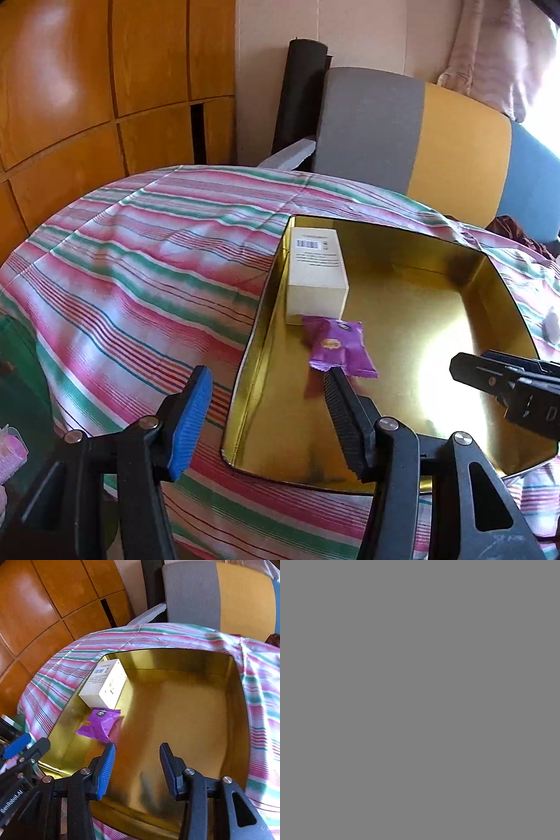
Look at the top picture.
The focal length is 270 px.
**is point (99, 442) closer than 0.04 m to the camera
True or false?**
False

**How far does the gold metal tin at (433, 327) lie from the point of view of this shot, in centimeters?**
Around 24.7 cm.

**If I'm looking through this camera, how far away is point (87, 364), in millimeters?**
Close to 187 mm.

